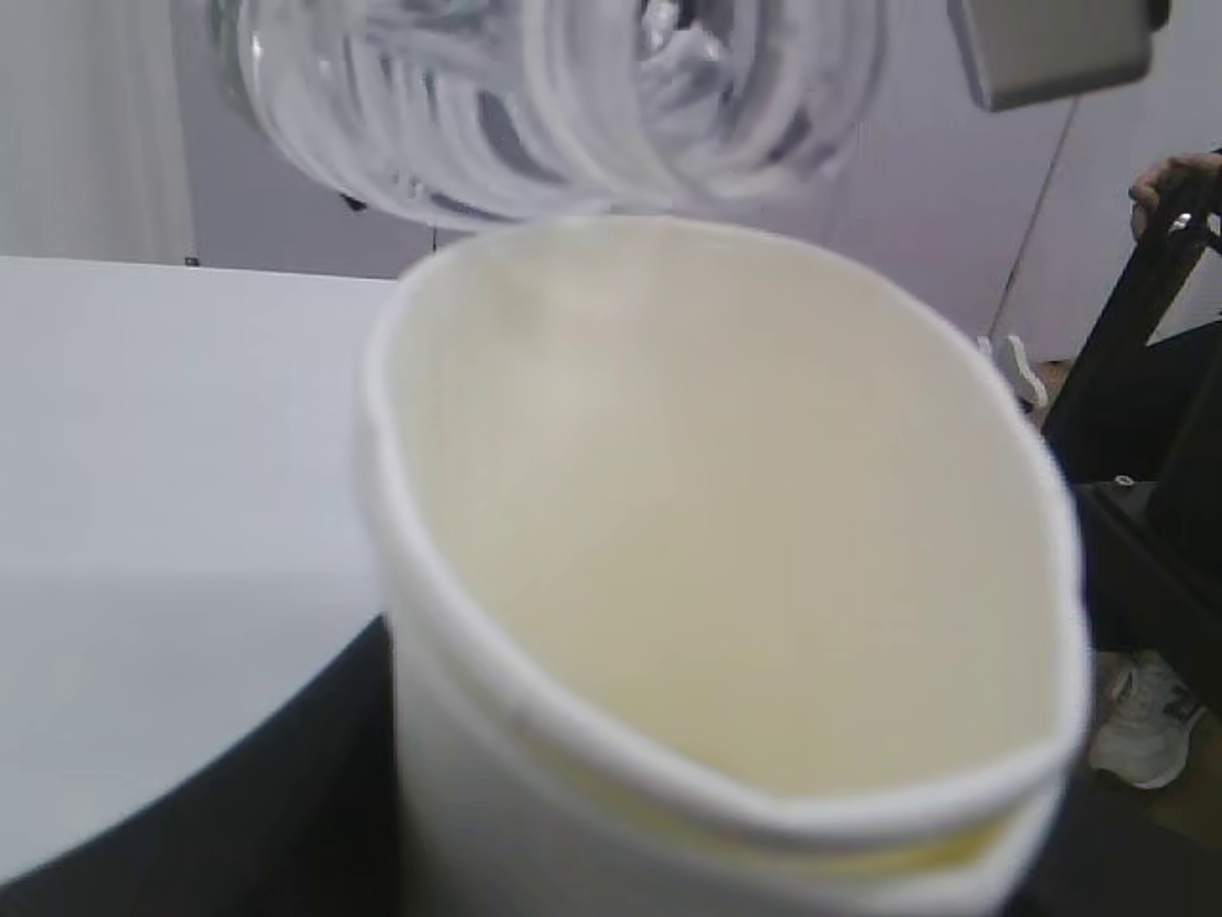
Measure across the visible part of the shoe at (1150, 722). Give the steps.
Real size ≈ 10.5 cm
Edge pixels: (1114, 708), (1188, 737)
Size in the image = sqrt((1188 - 1114)^2 + (737 - 708)^2) = 79 px
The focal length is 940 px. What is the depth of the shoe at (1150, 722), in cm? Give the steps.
Distance from the camera = focal length * real size / size in the image = 940 * 10.5 / 79 = 124.9 cm
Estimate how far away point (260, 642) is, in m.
0.29
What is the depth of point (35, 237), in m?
1.09
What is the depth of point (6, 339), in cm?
41.4
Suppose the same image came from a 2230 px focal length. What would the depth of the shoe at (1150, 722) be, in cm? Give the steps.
Distance from the camera = focal length * real size / size in the image = 2230 * 10.5 / 79 = 296.4 cm
